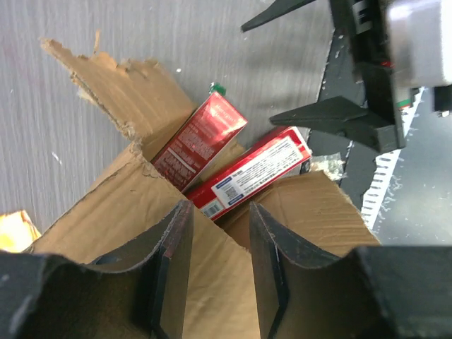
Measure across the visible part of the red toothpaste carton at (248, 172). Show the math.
Physical size: about 5.0 cm
Opposite edges: (239, 158), (260, 190)
Size in pixels = sqrt((260 - 239)^2 + (190 - 158)^2) = 38 px
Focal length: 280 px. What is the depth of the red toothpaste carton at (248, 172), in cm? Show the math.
Distance = focal length * physical size / size in pixels = 280 * 5.0 / 38 = 36.8 cm
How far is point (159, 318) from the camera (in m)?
0.070
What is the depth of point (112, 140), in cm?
41.4
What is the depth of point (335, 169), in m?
0.397
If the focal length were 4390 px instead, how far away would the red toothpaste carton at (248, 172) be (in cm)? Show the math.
Distance = focal length * physical size / size in pixels = 4390 * 5.0 / 38 = 577.6 cm
